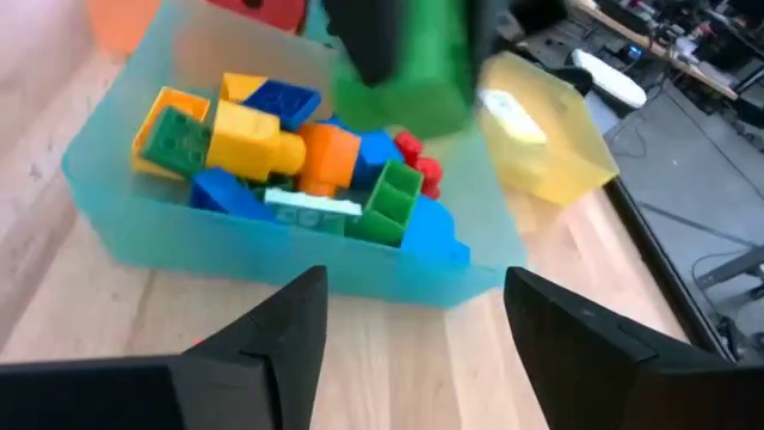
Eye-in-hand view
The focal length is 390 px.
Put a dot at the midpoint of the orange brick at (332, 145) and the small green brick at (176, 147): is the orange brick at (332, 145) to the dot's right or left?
right
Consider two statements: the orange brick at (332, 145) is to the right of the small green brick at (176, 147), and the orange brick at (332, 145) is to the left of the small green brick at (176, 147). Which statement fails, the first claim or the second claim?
the second claim
